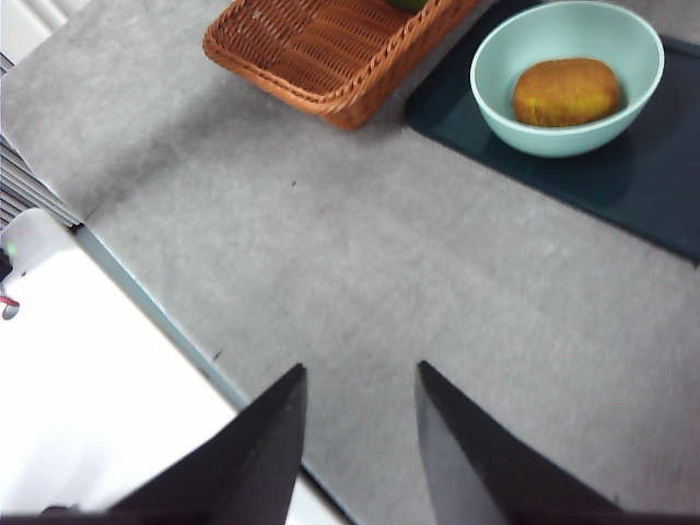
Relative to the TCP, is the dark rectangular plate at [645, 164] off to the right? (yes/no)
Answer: yes
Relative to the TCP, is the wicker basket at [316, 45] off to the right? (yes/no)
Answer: no
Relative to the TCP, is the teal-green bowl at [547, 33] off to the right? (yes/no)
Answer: yes
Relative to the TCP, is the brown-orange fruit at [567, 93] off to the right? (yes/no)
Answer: yes
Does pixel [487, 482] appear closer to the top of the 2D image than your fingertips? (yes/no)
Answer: no
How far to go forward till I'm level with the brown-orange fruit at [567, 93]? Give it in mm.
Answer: 246 millimetres
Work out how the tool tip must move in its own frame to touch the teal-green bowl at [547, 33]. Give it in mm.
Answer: right 140 millimetres, up 97 millimetres, forward 300 millimetres
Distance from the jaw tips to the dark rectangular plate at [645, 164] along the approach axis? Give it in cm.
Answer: 23.9 centimetres
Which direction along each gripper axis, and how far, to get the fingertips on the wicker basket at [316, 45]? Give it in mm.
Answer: left 42 millimetres, up 94 millimetres, forward 430 millimetres
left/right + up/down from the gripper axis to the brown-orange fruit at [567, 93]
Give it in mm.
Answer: right 139 millimetres, up 57 millimetres
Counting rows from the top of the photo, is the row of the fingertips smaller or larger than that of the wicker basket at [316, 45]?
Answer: larger
